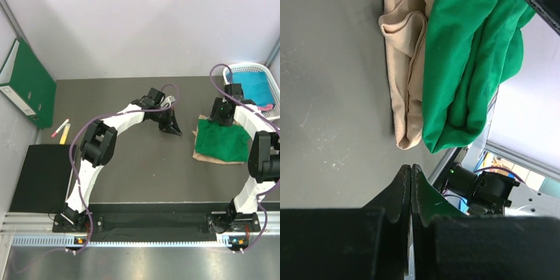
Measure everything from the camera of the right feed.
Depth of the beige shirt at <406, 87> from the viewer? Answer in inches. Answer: The camera is 9.3 in from the beige shirt at <406, 87>.
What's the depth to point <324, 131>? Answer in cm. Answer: Close to 16.9 cm.
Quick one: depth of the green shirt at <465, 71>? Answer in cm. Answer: 22.7 cm, roughly.
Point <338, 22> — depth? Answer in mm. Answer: I'd estimate 143 mm.
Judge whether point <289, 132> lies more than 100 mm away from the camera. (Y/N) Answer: Y
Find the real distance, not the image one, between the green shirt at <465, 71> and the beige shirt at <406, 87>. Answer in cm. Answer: It's about 6.1 cm.
